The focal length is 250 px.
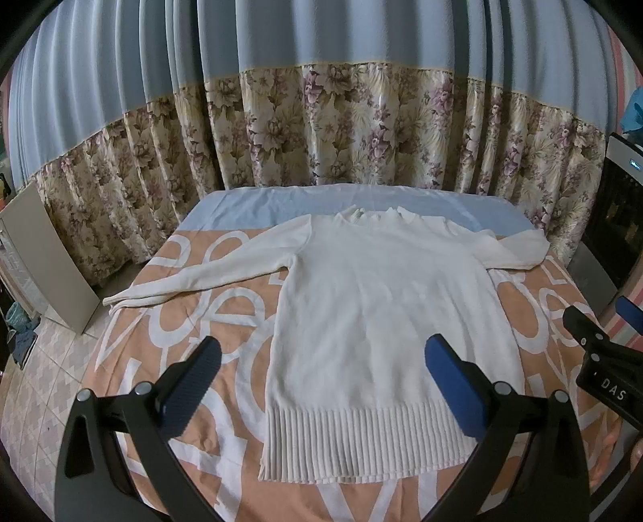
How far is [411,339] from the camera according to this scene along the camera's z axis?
1.059ft

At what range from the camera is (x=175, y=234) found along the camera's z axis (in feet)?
1.884

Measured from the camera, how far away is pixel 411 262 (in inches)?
17.52

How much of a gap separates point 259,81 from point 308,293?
72.9cm

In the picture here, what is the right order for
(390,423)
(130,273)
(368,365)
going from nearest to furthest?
1. (390,423)
2. (368,365)
3. (130,273)

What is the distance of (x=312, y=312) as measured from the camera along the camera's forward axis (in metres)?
0.372

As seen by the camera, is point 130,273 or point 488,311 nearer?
point 488,311

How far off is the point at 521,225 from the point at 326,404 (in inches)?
28.18

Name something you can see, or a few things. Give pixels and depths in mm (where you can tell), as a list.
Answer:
- bed (559, 321)
- curtain (322, 133): 800 mm

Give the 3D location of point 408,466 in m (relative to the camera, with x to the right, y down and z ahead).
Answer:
(0.094, 0.220, 0.188)

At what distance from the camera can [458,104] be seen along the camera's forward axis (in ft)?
2.151

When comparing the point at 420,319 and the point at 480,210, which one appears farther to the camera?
the point at 480,210

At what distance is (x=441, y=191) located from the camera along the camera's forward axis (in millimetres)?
686

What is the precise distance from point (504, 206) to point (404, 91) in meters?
0.526

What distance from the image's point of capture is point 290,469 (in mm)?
191

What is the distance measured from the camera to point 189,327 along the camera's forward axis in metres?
0.357

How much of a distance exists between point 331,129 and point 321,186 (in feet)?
0.894

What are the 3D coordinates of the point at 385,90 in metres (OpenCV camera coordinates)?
(0.203, -0.554, 0.630)
